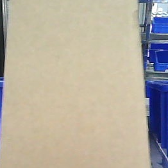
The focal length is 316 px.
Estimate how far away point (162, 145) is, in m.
0.754
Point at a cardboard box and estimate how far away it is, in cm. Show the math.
Position in the image: (73, 145)
Opposite edges: (0, 138), (147, 138)
Size in the image = 147 - 0 = 147 px
True size ≈ 4.3 cm
Distance = focal length · true size / size in the image = 316 · 4.3 / 147 = 9.2 cm
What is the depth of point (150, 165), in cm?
9.2
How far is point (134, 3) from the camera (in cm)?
10.1
